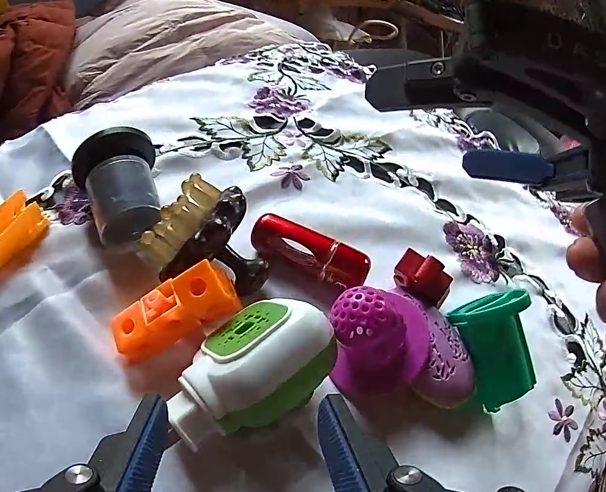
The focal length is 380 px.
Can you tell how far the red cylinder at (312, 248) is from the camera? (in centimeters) Looks like 21.7 centimeters.
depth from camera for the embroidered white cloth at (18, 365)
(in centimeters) I'd estimate 14.5 centimeters.
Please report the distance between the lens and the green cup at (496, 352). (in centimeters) Its depth is about 17.4 centimeters.
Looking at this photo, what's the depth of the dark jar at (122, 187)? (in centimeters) Depth: 19.3 centimeters.
